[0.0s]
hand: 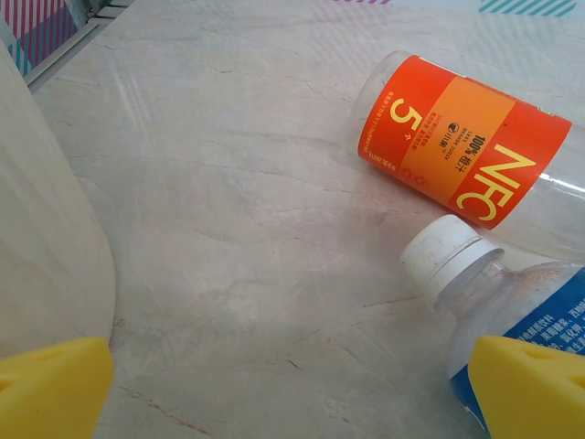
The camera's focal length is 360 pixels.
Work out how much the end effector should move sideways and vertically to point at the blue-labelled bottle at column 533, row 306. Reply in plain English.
Shift it 6.9 cm to the right and 0.7 cm up.
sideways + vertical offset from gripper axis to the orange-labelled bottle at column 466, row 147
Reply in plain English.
You'd go 7.6 cm to the right and 3.3 cm up.
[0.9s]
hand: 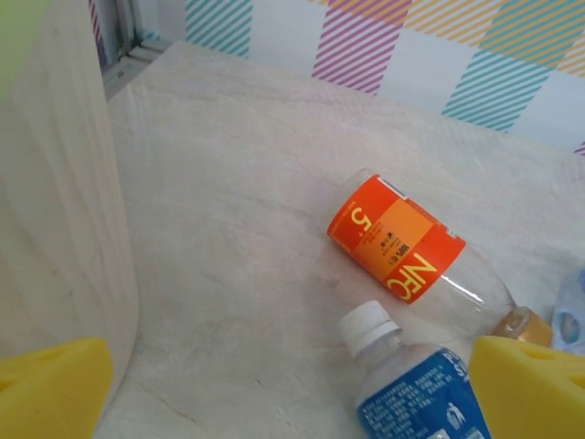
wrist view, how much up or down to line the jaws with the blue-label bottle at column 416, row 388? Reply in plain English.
Just 6.8 cm down.
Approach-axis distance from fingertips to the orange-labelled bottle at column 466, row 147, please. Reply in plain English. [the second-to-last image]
About 8.3 cm.
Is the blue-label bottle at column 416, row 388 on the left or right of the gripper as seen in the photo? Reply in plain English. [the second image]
Going by the photo, right.
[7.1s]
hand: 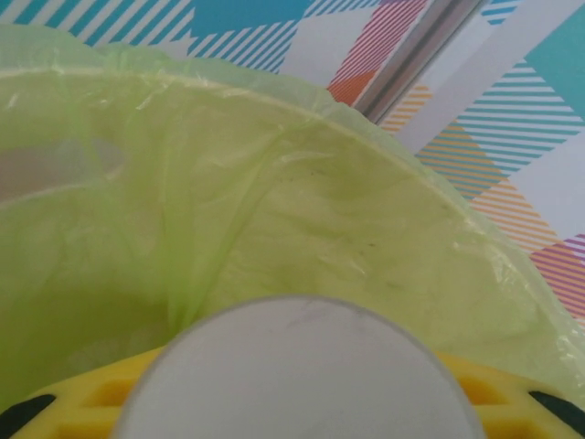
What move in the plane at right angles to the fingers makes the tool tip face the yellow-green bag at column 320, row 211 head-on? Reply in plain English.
1.4 cm to the right and 0.6 cm up in the gripper's frame.
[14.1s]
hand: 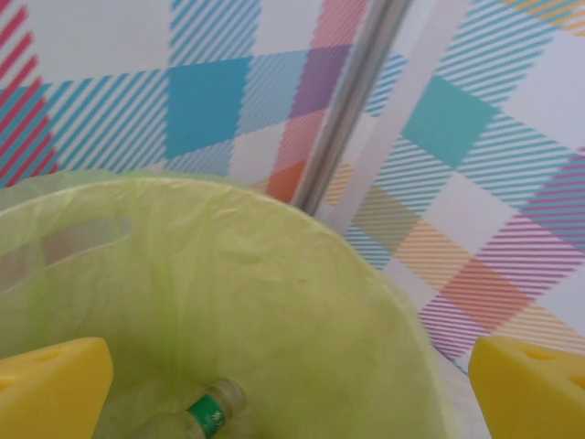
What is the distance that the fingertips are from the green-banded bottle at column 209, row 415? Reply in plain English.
Distance is 33.0 cm.
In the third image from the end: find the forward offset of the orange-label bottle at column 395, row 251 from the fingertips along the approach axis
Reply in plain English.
I'd say 12.9 cm.
